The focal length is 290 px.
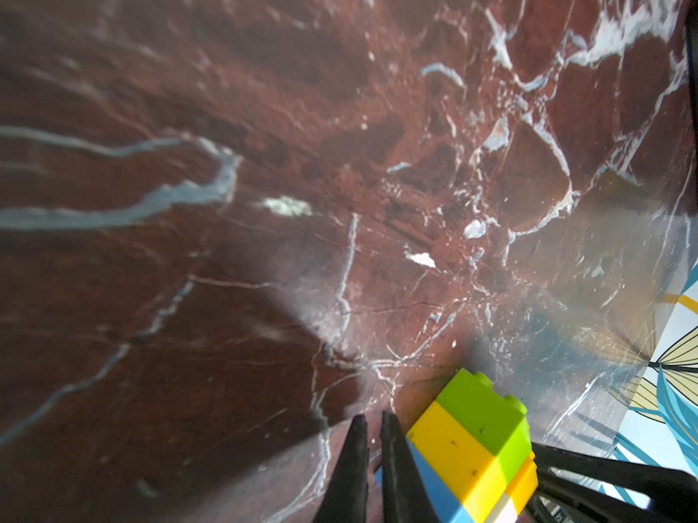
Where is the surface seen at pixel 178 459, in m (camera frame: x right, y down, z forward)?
(-0.041, 0.045, 0.075)

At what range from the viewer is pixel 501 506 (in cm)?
11.4

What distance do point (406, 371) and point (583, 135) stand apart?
0.133 m

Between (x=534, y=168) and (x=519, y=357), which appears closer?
(x=534, y=168)

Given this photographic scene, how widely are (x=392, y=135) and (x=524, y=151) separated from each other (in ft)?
0.221

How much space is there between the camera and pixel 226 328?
0.233 feet

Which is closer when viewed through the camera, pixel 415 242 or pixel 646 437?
pixel 415 242

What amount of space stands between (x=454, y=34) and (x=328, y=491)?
4.43 inches

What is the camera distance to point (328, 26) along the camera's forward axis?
0.205ft

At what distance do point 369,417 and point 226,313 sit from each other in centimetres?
6.8

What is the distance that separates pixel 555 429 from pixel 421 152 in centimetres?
30.1

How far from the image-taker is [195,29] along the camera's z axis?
0.172ft

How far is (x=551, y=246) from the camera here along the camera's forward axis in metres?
0.146

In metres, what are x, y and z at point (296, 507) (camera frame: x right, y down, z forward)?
(-0.017, 0.079, 0.102)

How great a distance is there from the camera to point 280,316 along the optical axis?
77mm

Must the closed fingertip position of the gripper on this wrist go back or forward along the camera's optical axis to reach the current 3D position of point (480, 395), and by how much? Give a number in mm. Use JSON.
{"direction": "forward", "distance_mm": 25}

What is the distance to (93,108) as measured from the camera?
0.163 ft

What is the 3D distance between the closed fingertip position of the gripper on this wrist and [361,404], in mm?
10

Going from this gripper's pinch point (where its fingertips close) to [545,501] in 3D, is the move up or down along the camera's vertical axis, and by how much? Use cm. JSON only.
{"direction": "down", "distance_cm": 7.8}

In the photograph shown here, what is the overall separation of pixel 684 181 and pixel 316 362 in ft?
1.264

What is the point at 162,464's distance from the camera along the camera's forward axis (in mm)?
73

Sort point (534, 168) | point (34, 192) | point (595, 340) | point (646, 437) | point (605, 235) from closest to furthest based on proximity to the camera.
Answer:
point (34, 192) < point (534, 168) < point (605, 235) < point (595, 340) < point (646, 437)

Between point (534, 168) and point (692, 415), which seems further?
point (692, 415)

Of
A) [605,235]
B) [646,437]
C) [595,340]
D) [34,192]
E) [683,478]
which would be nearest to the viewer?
[34,192]

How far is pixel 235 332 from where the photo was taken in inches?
2.85

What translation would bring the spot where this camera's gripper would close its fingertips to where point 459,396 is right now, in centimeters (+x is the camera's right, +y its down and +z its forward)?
(4.0, 0.5, 2.8)

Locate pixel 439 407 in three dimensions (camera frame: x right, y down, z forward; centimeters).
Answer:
(4.0, 5.9, 12.4)
